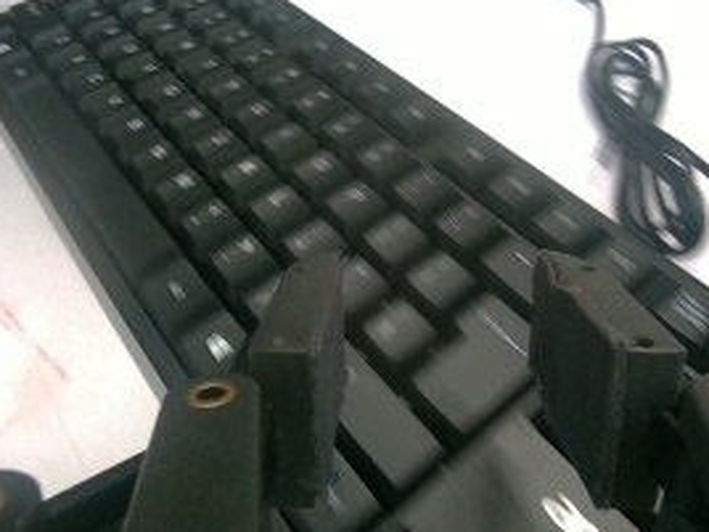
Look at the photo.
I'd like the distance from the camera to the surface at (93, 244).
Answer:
About 18.3 centimetres
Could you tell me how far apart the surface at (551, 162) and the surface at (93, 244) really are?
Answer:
About 16.2 centimetres
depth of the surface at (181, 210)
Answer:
About 18.1 centimetres
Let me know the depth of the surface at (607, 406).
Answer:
About 7.2 centimetres
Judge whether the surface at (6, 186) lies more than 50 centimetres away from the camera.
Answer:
No
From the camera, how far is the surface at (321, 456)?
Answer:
About 7.8 centimetres
